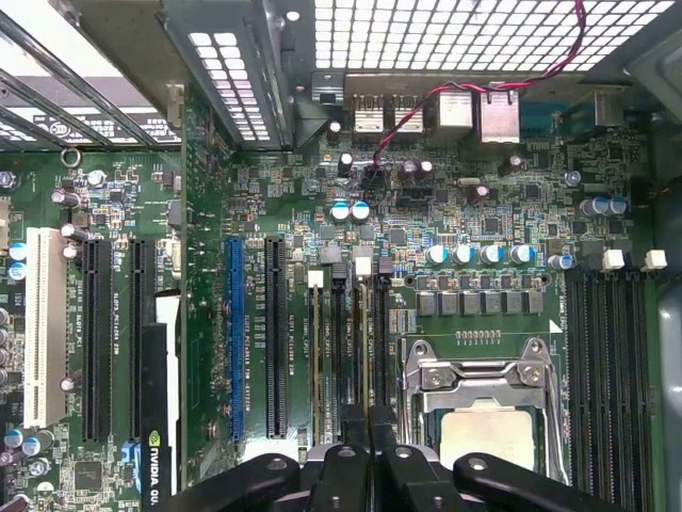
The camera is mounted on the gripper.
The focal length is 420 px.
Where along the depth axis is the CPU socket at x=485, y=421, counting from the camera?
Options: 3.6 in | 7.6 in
7.6 in
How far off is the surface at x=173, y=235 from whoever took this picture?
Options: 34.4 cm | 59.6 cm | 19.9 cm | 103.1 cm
19.9 cm
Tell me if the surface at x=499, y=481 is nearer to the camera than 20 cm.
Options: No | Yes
Yes
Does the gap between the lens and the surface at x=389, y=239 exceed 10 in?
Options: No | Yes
No
